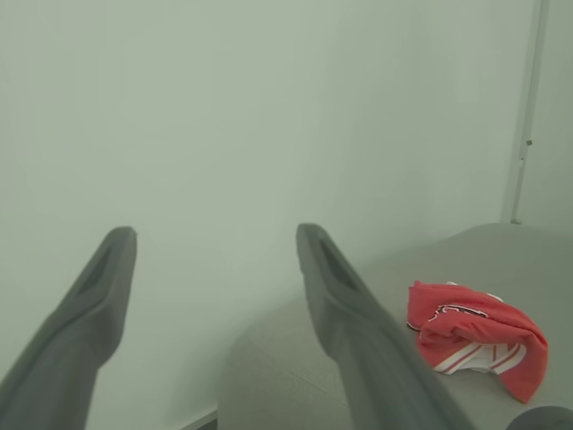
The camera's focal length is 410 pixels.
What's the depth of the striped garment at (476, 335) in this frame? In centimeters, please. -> 52.9 centimeters
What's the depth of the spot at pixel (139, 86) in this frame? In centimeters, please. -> 60.3 centimeters
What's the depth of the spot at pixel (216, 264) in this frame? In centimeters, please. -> 81.3 centimeters
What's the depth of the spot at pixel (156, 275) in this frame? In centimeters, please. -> 71.3 centimeters
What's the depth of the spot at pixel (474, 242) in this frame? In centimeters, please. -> 111.4 centimeters
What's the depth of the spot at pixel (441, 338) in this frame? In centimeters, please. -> 56.3 centimeters
